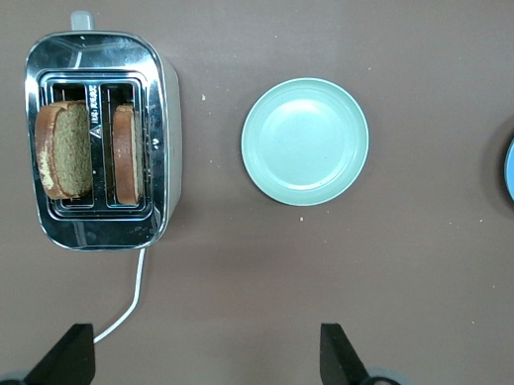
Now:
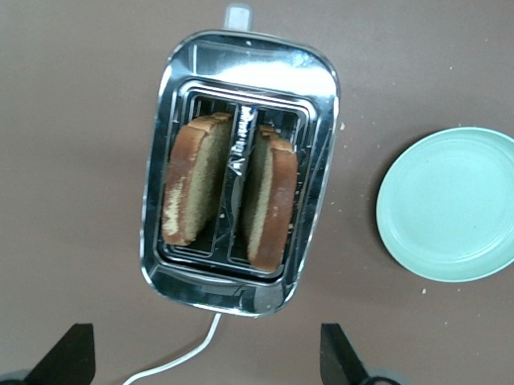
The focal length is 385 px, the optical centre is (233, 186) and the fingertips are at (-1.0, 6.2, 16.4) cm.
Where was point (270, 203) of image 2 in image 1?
[115, 148]
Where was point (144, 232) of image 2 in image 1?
[36, 196]
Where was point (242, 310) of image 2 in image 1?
[128, 244]
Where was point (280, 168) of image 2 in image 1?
[118, 122]
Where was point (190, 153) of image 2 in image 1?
[48, 123]
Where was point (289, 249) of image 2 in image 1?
[150, 187]
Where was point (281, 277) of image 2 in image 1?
[151, 211]
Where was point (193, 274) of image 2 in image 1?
[83, 223]
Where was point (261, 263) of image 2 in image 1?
[123, 198]
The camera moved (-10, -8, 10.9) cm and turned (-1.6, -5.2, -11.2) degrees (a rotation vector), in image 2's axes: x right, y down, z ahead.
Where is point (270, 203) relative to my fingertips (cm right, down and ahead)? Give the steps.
In image 1: (115, 148)
Lens distortion: small
Without the rotation = (115, 148) rotated by (1.6, 5.2, 11.2) degrees = (162, 120)
Parallax in x = 162 - 270 = -108 px
Pixels from centre = 162 - 233 = -71 px
Depth = (focal length · move right - pixels from centre · move ahead) / parallax = (385 · (-10) - (-71) · 10.9) / (-108) = (-3850 - (-773.9)) / (-108) = -3076.1 / (-108) = 28.5 cm
Right of the camera = (x - centre x) · depth / focal length = (270 - 233) · 28.5 / 385 = 2.7 cm
Down from the camera = (y - centre y) · depth / focal length = (203 - 186) · 28.5 / 385 = 1.3 cm
From the fingertips = (right, down, depth) - fingertips = (2.7, 1.3, 28.5) - (-1.0, 6.2, 16.4) = (3.7, -4.9, 12.1) cm
If I closed now, would that point be between the fingertips? no
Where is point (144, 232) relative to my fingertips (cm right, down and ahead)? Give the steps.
In image 1: (36, 196)
Lens distortion: small
Without the rotation = (36, 196) rotated by (1.6, 5.2, 11.2) degrees = (81, 152)
Parallax in y = 152 - 232 = -80 px
Pixels from centre = 152 - 186 = -34 px
Depth = (focal length · move down - pixels from centre · move ahead) / parallax = (385 · (-8) - (-34) · 10.9) / (-80) = (-3080 - (-370.6)) / (-80) = -2709.4 / (-80) = 33.9 cm
Right of the camera = (x - centre x) · depth / focal length = (144 - 233) · 33.9 / 385 = -7.8 cm
Down from the camera = (y - centre y) · depth / focal length = (232 - 186) · 33.9 / 385 = 4.1 cm
From the fingertips = (right, down, depth) - fingertips = (-7.8, 4.1, 33.9) - (-1.0, 6.2, 16.4) = (-6.8, -2.1, 17.5) cm
If I closed now, would that point be between the fingertips? no
